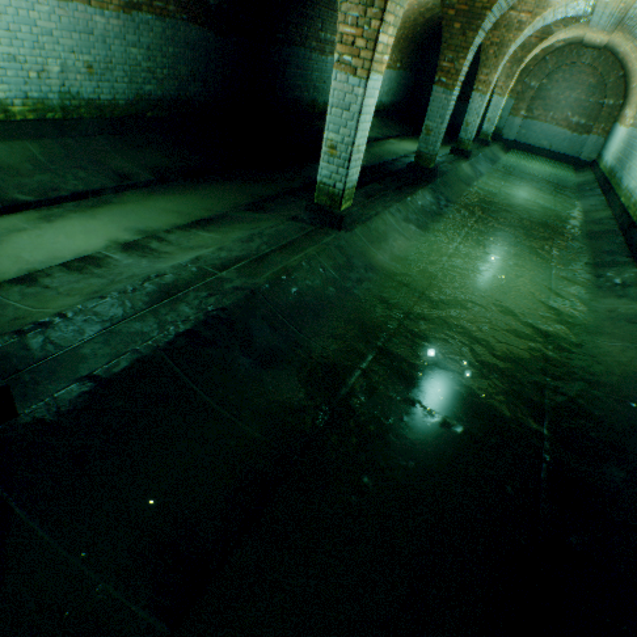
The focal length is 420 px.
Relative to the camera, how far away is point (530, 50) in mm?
15749

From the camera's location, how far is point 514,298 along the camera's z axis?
247 inches

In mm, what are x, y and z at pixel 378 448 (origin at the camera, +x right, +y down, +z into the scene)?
(483, 1049, 3267)

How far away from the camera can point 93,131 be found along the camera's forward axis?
7707mm

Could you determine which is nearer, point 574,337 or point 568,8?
point 574,337

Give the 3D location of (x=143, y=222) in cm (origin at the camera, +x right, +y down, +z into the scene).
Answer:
(-246, -134, 615)

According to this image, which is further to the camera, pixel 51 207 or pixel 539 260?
pixel 539 260

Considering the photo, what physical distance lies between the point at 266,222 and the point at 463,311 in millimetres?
3092

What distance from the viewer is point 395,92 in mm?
20292

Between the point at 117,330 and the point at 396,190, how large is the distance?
666 cm

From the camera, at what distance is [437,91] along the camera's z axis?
9178 millimetres

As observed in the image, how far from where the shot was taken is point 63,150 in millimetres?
7045

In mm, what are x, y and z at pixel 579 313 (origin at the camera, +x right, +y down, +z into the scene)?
(3742, -50, 5851)

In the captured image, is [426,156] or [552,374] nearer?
[552,374]

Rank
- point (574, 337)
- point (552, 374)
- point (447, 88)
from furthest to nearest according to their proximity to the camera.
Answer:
point (447, 88)
point (574, 337)
point (552, 374)

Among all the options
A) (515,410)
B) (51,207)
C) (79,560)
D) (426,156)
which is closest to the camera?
(79,560)

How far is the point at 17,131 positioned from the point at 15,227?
228 cm

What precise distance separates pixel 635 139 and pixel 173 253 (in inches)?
583

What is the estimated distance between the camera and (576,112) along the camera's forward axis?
20190 millimetres

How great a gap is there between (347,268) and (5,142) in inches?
212

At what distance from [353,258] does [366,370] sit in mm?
2065

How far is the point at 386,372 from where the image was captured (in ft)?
13.6

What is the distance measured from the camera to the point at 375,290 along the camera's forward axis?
208 inches
